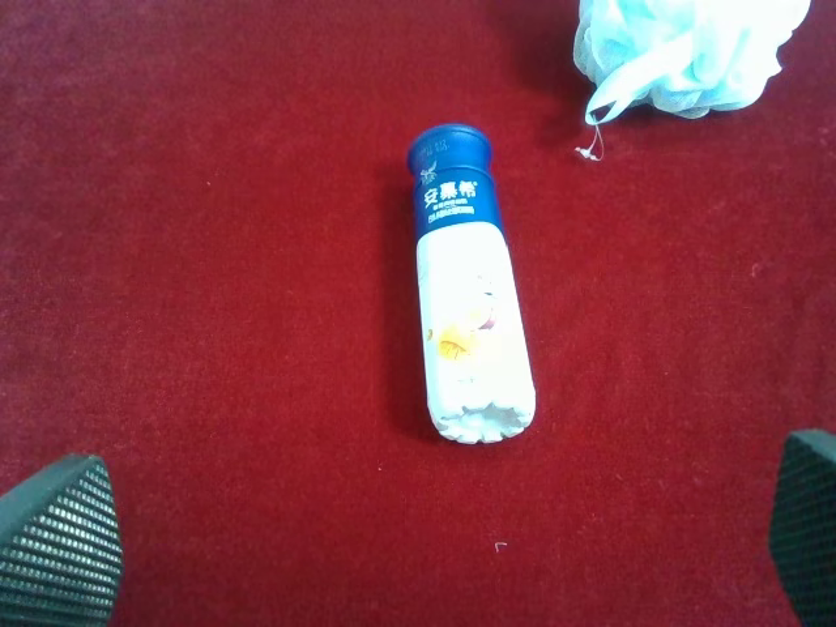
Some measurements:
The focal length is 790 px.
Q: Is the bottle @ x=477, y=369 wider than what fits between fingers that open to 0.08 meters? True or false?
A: False.
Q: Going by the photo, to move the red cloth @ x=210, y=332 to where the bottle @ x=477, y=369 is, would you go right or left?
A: Right.
